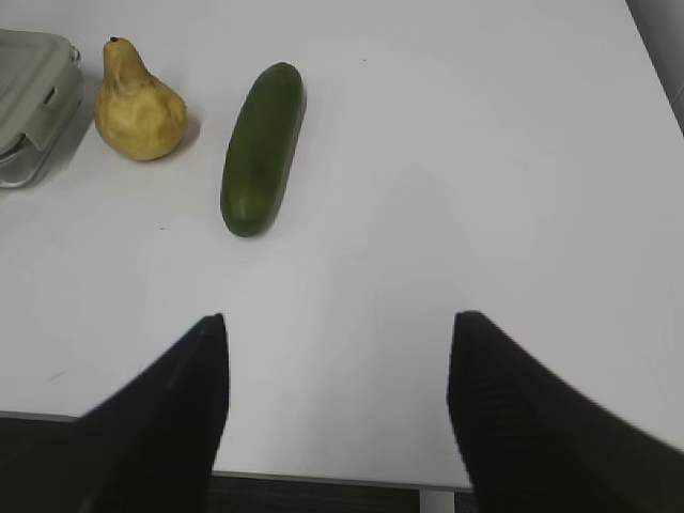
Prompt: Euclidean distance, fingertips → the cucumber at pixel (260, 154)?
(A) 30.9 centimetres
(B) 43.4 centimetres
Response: A

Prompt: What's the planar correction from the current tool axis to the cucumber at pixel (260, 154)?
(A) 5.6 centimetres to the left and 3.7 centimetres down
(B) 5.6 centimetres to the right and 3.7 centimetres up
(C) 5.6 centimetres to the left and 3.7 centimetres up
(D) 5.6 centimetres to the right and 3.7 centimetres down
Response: A

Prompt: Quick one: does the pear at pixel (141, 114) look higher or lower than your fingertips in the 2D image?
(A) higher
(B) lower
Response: A

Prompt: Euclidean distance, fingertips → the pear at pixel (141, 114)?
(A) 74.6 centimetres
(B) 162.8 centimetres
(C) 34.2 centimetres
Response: C

